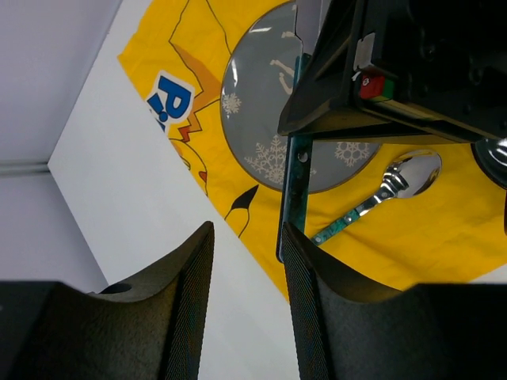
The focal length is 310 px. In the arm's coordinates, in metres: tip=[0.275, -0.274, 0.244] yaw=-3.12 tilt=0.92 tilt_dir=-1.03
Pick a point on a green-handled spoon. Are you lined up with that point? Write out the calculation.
Green-handled spoon: pixel (414, 170)
Spot straight below the gripper: (362, 188)
Offset right in the image ≈ 0.051 m
Offset up in the image ≈ 0.021 m
Image right, in the arm's axes = (cos(yaw), sin(yaw)) = (cos(-3.12), sin(-3.12)) = (-1.000, -0.022)
Image up, in the arm's axes = (-sin(yaw), cos(yaw)) = (0.022, -1.000)
Move = offset right × image right + offset up × image up = 0.051 × (-1.000, -0.022) + 0.021 × (0.022, -1.000) = (-0.051, -0.022) m
New position = tip + move = (0.275, -0.274) + (-0.051, -0.022) = (0.224, -0.296) m
Length of the move = √((-0.051)² + (-0.022)²) = 0.056 m
Lined up (within 0.02 m)? 0.056 ≥ 0.02, so no
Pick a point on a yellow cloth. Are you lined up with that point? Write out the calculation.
Yellow cloth: pixel (440, 235)
Spot straight below the gripper: (362, 188)
Offset right in the image ≈ 0.077 m
Offset up in the image ≈ -0.043 m
Image right, in the arm's axes = (cos(yaw), sin(yaw)) = (cos(-3.12), sin(-3.12)) = (-1.000, -0.022)
Image up, in the arm's axes = (-sin(yaw), cos(yaw)) = (0.022, -1.000)
Move = offset right × image right + offset up × image up = 0.077 × (-1.000, -0.022) + (-0.043) × (0.022, -1.000) = (-0.078, 0.041) m
New position = tip + move = (0.275, -0.274) + (-0.078, 0.041) = (0.197, -0.233) m
Length of the move = √((-0.078)² + 0.041²) = 0.088 m
Lined up (within 0.02 m)? 0.088 ≥ 0.02, so no
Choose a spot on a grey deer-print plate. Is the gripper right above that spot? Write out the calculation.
Grey deer-print plate: pixel (259, 73)
Spot straight below the gripper: (362, 188)
Offset right in the image ≈ -0.125 m
Offset up in the image ≈ 0.136 m
Image right, in the arm's axes = (cos(yaw), sin(yaw)) = (cos(-3.12), sin(-3.12)) = (-1.000, -0.022)
Image up, in the arm's axes = (-sin(yaw), cos(yaw)) = (0.022, -1.000)
Move = offset right × image right + offset up × image up = -0.125 × (-1.000, -0.022) + 0.136 × (0.022, -1.000) = (0.128, -0.133) m
New position = tip + move = (0.275, -0.274) + (0.128, -0.133) = (0.403, -0.407) m
Length of the move = √(0.128² + (-0.133)²) = 0.185 m
Lined up (within 0.02 m)? 0.185 ≥ 0.02, so no
